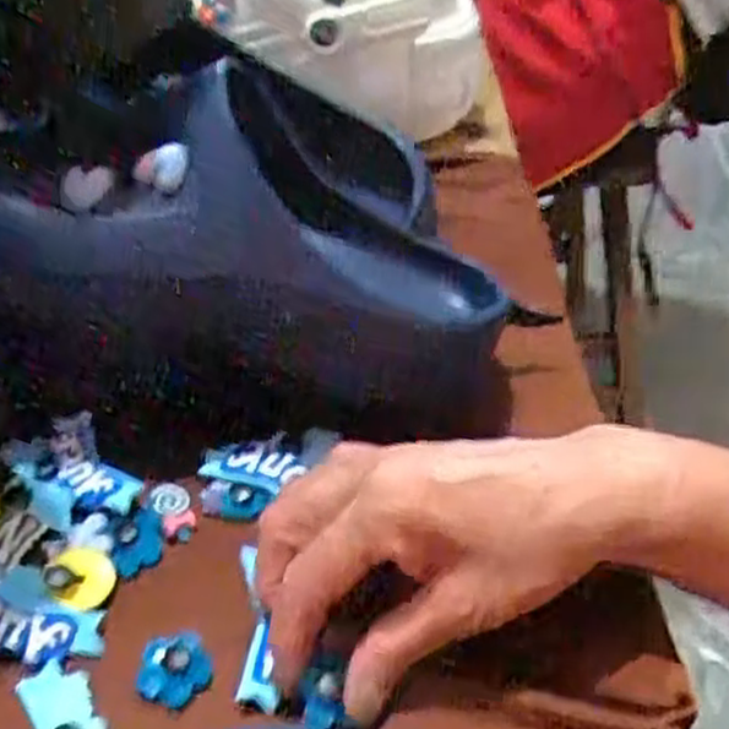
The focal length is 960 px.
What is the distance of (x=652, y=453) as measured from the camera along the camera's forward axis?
330 millimetres

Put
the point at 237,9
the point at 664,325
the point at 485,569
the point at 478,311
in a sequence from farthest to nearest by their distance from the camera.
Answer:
the point at 664,325 → the point at 237,9 → the point at 478,311 → the point at 485,569

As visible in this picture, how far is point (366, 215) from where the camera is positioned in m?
0.429

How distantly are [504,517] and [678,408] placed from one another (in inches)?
58.87

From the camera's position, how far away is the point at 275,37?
0.550 m

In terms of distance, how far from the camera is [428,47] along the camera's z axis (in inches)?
21.99

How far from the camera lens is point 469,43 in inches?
22.81

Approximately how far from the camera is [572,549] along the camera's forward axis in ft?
1.000

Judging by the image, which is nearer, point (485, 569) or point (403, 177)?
point (485, 569)

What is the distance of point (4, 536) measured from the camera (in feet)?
1.251

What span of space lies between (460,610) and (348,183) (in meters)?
0.205

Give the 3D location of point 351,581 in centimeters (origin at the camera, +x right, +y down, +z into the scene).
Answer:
(-0.4, 7.0, 31.3)

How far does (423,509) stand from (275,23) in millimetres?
348

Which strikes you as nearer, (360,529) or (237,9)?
(360,529)

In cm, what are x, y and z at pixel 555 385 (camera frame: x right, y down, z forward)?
(9.0, 1.0, 44.7)

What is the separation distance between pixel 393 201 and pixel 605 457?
173 millimetres

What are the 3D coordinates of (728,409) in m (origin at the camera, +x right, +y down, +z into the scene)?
(0.658, 0.082, 1.710)

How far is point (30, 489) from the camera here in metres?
0.395

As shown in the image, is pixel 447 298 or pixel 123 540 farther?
pixel 447 298

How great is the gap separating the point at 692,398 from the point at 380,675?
1.501 meters

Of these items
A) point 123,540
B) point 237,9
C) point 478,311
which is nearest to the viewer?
point 123,540

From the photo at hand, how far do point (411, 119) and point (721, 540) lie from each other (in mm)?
356

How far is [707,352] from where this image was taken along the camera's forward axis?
163.9 centimetres
